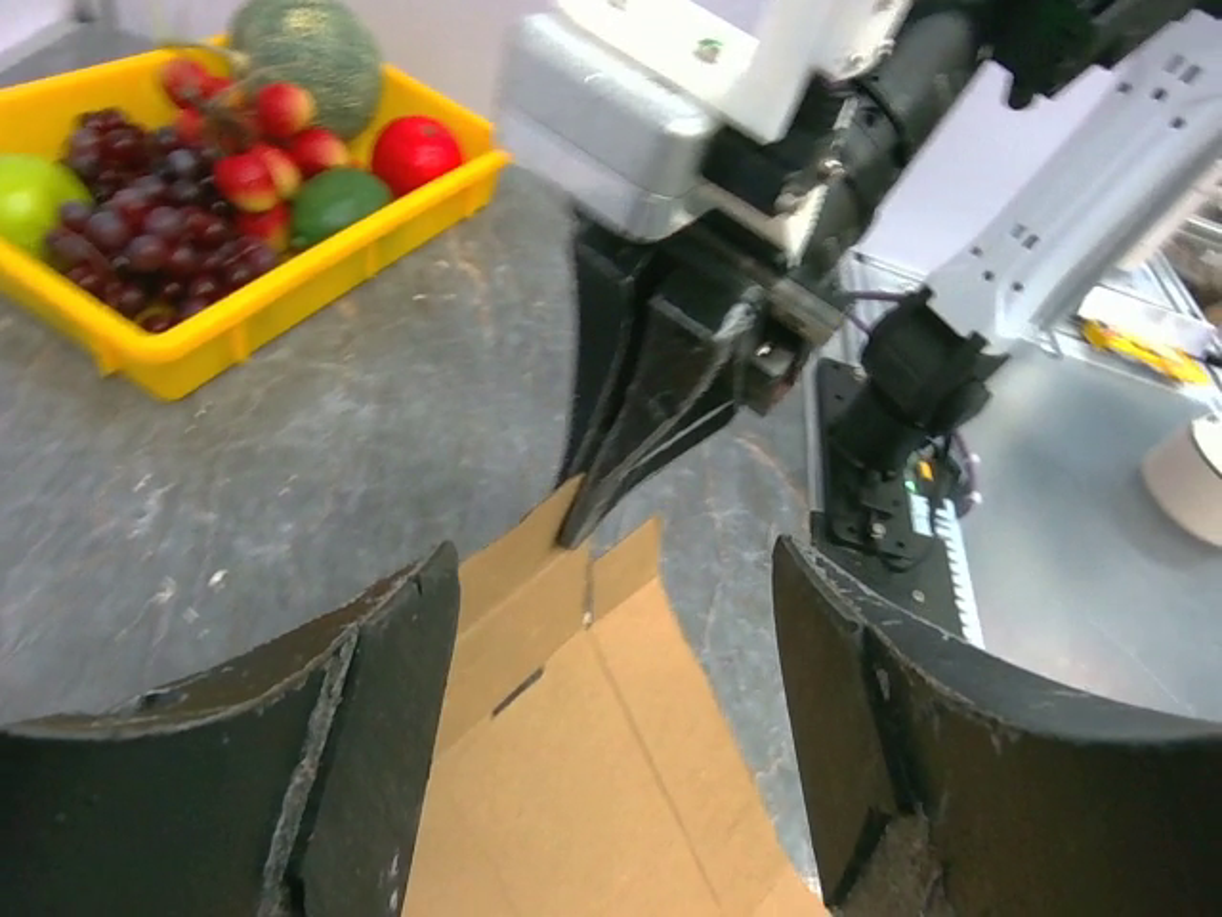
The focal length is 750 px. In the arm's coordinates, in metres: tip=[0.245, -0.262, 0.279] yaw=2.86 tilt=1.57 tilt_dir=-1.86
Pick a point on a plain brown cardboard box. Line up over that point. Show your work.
Plain brown cardboard box: pixel (592, 788)
Spot straight below the gripper: (504, 810)
Error right in the image ≈ 0.038 m
Error up in the image ≈ 0.015 m
Image right, in the arm's axes = (cos(yaw), sin(yaw)) = (cos(2.86), sin(2.86)) = (-0.961, 0.278)
Image up, in the arm's axes = (-sin(yaw), cos(yaw)) = (-0.278, -0.961)
Move = error right * image right + error up * image up = 0.038 * (-0.961, 0.278) + 0.015 * (-0.278, -0.961) = (-0.041, -0.004) m
Target = tip + move = (0.245, -0.262) + (-0.041, -0.004) = (0.204, -0.266) m
Length of the move = sqrt((-0.041)^2 + (-0.004)^2) = 0.041 m
Lined up before the move (within 0.02 m)? 0.041 >= 0.02, so no
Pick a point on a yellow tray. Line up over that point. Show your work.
Yellow tray: pixel (172, 362)
Spot straight below the gripper: (504, 810)
Error right in the image ≈ -0.201 m
Error up in the image ≈ 0.226 m
Image right, in the arm's axes = (cos(yaw), sin(yaw)) = (cos(2.86), sin(2.86)) = (-0.961, 0.278)
Image up, in the arm's axes = (-sin(yaw), cos(yaw)) = (-0.278, -0.961)
Move = error right * image right + error up * image up = -0.201 * (-0.961, 0.278) + 0.226 * (-0.278, -0.961) = (0.130, -0.273) m
Target = tip + move = (0.245, -0.262) + (0.130, -0.273) = (0.375, -0.535) m
Length of the move = sqrt(0.130^2 + (-0.273)^2) = 0.302 m
Lined up before the move (within 0.02 m)? 0.302 >= 0.02, so no
